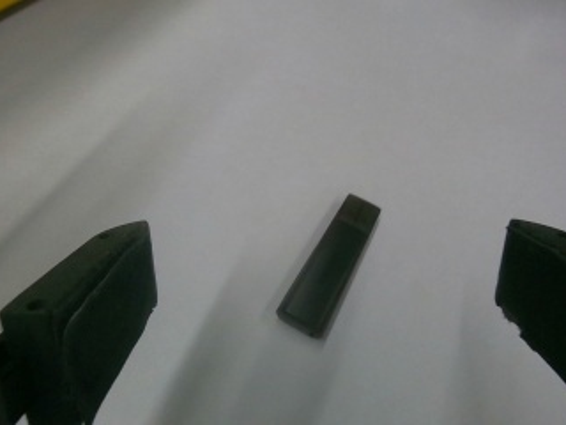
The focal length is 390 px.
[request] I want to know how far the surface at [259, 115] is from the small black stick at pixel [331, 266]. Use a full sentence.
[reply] The actual distance between the surface at [259, 115] and the small black stick at pixel [331, 266] is close to 9.1 centimeters.
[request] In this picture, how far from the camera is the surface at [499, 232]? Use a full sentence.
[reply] The distance from the camera to the surface at [499, 232] comes out to 17.6 centimeters.
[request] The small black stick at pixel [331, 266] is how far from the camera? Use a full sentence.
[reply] From where the picture was taken, the small black stick at pixel [331, 266] is about 14.9 centimeters away.
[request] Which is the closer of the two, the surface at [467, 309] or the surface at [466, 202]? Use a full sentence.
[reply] Comparing how far the surface at [467, 309] and the surface at [466, 202] are from the camera, the nearer is the surface at [467, 309].
